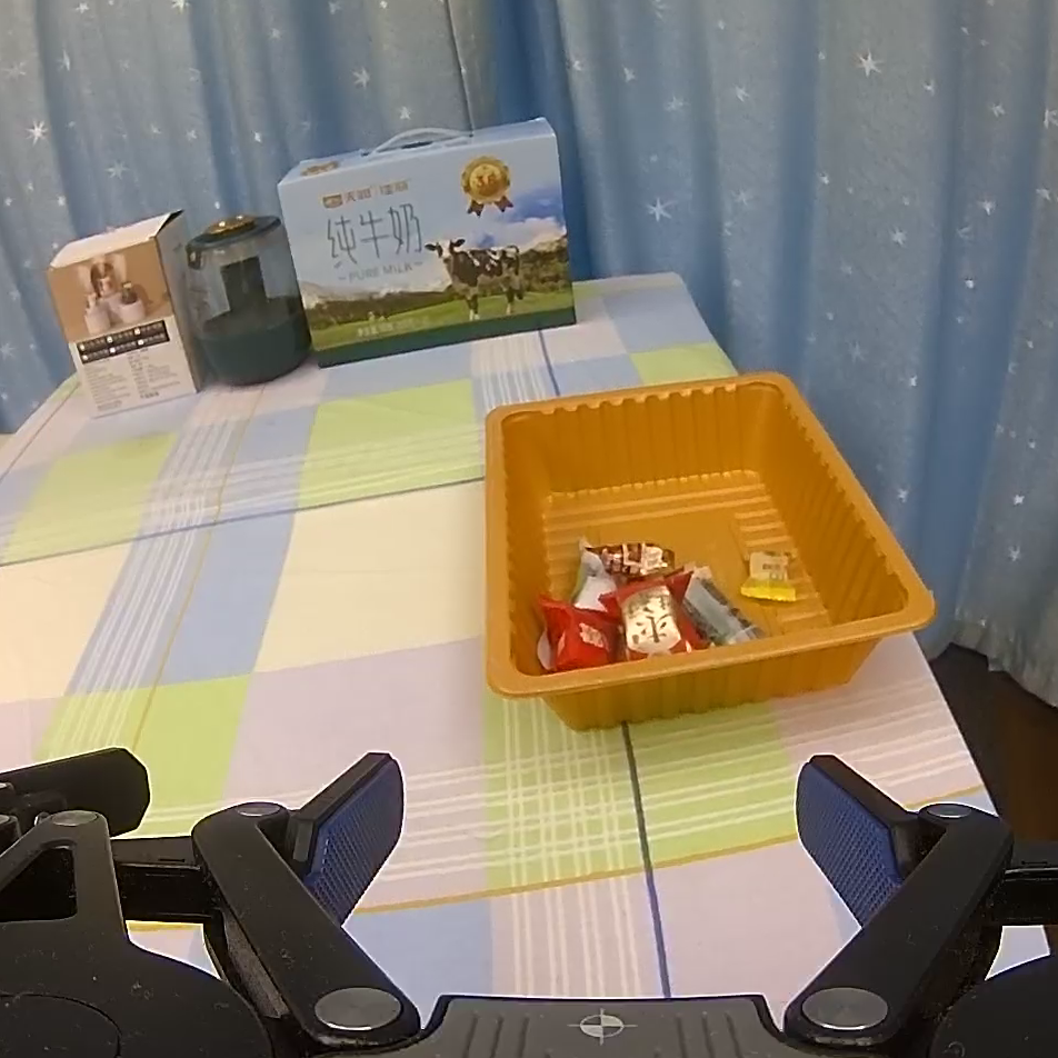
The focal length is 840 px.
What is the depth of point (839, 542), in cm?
47.0
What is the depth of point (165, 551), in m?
0.59
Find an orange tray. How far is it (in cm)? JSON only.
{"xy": [716, 470], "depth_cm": 60.3}
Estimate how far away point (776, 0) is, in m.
0.75
